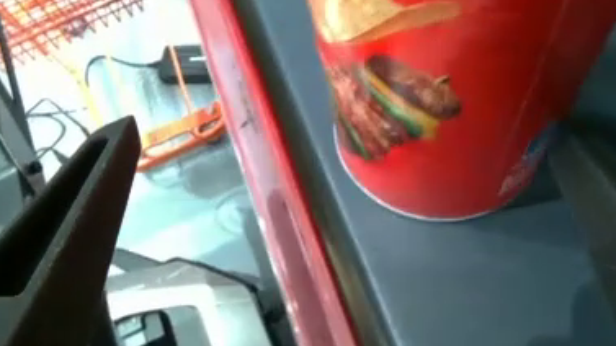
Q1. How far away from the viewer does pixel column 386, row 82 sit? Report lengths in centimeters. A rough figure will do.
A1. Around 11 centimeters

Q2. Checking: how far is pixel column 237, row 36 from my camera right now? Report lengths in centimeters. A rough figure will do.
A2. Around 21 centimeters

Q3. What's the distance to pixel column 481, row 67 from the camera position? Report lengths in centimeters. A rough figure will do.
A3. Around 10 centimeters

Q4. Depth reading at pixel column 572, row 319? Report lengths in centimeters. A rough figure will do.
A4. Around 15 centimeters

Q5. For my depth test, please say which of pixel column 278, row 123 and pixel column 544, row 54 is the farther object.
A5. Pixel column 278, row 123

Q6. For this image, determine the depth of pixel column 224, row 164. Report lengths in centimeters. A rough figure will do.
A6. Around 129 centimeters

